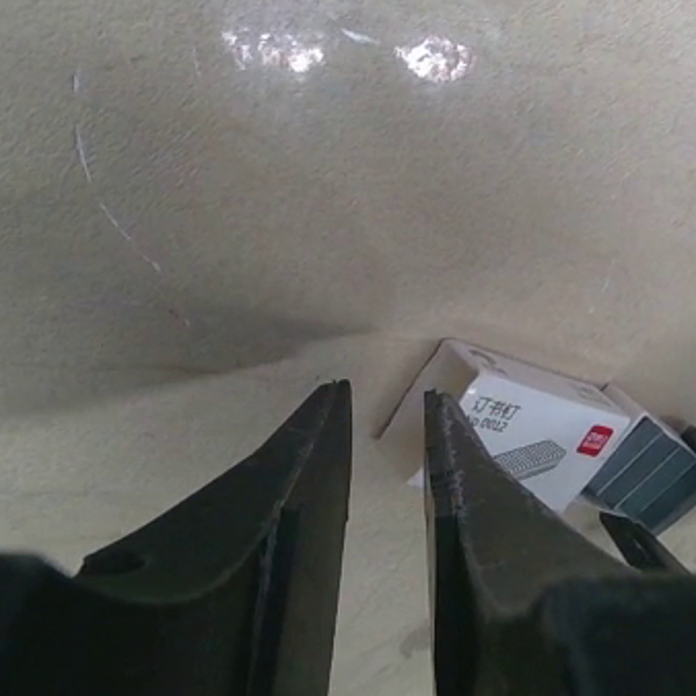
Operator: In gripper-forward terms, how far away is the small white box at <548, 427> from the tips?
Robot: 0.013 m.
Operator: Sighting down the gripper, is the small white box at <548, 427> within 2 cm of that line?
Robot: No.
